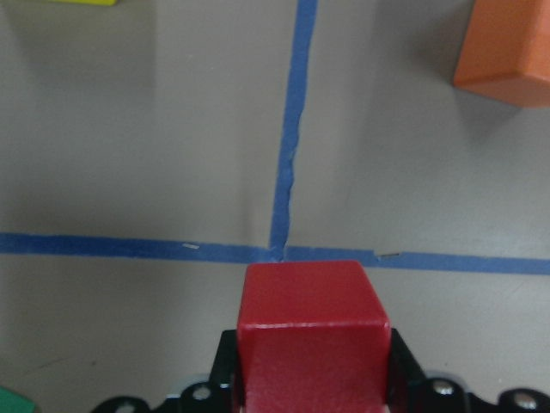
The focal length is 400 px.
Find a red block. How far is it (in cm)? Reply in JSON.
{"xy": [314, 331], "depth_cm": 12.4}
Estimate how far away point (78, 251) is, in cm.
19.1
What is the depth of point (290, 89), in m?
0.194
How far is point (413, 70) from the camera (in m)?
0.202
